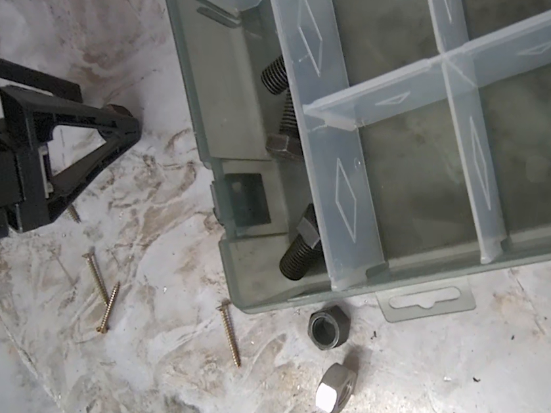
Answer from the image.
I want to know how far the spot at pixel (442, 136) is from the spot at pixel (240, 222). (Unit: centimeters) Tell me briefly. From the spot at pixel (442, 136) to the spot at pixel (240, 222) it is 11.0 centimeters.
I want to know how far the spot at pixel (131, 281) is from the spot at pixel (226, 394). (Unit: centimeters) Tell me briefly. From the spot at pixel (131, 281) to the spot at pixel (226, 394) it is 10.3 centimeters.
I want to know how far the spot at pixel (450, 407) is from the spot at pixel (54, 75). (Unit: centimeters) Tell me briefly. From the spot at pixel (450, 407) to the spot at pixel (54, 75) it is 34.5 centimeters.
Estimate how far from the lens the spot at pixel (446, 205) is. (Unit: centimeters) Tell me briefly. From where the picture was taken, the spot at pixel (446, 205) is about 20.9 centimeters away.
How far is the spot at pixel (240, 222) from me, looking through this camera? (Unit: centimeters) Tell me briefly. From where the picture was taken, the spot at pixel (240, 222) is about 23.9 centimeters away.
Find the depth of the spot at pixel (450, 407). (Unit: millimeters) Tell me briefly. The spot at pixel (450, 407) lies at roughly 211 millimeters from the camera.
